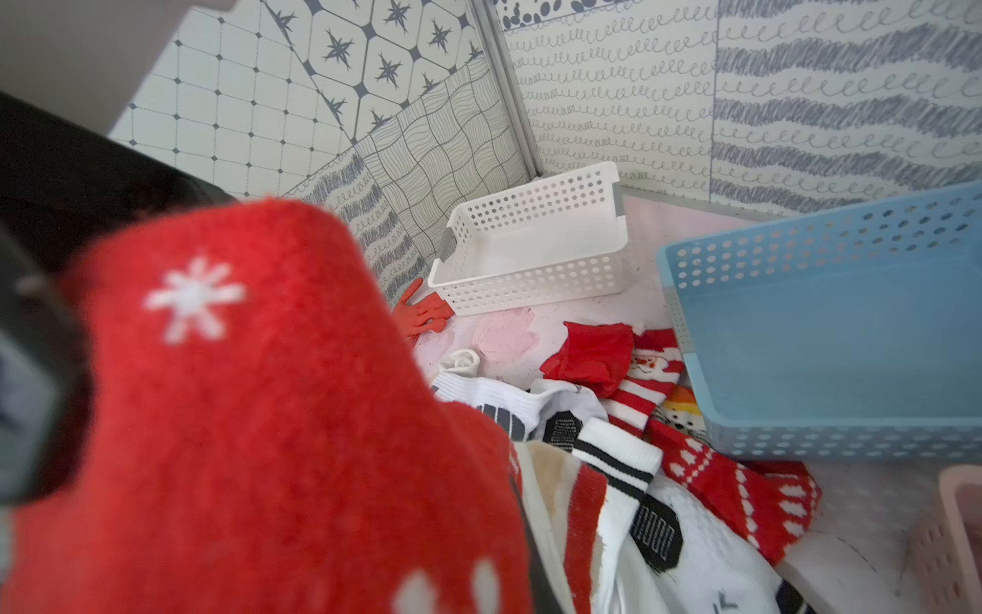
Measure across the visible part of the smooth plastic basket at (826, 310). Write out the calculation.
Actual size ≈ 22.3 cm
Edges: (819, 213), (819, 459)
Apparent size = 459 - 213 = 246 px
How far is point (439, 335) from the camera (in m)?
0.576
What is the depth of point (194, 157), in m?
0.467
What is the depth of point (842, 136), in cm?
37.9
